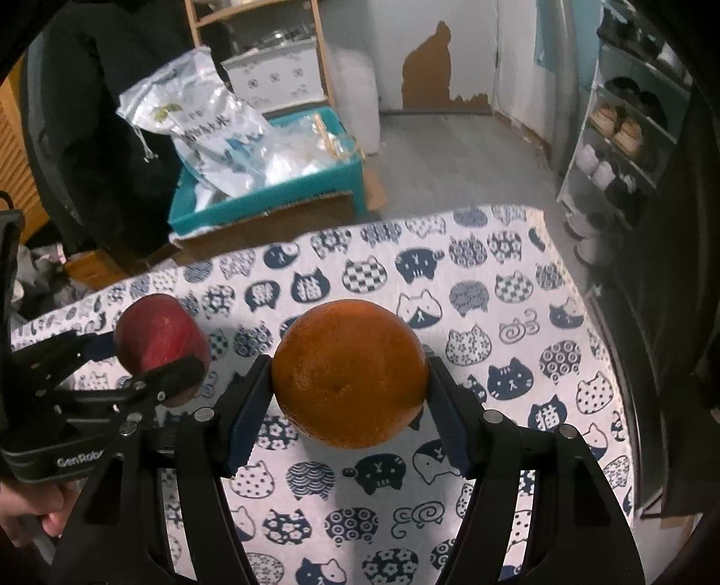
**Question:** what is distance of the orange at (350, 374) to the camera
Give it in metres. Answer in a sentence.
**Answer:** Along the camera's viewing axis, the orange at (350, 374) is 0.089 m out.

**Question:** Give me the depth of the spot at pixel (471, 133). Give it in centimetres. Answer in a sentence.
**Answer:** The camera sees the spot at pixel (471, 133) at a depth of 114.4 cm.

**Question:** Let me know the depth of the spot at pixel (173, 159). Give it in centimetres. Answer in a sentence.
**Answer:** From the viewpoint of this photo, the spot at pixel (173, 159) is 46.3 cm away.

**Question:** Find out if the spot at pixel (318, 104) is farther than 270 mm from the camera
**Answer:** yes

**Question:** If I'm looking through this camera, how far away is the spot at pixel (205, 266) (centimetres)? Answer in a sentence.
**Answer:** Relative to the camera, the spot at pixel (205, 266) sits at a depth of 28.0 cm.

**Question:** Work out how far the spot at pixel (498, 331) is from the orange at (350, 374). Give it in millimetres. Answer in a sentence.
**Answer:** The orange at (350, 374) lies at a distance from the spot at pixel (498, 331) of about 189 mm.

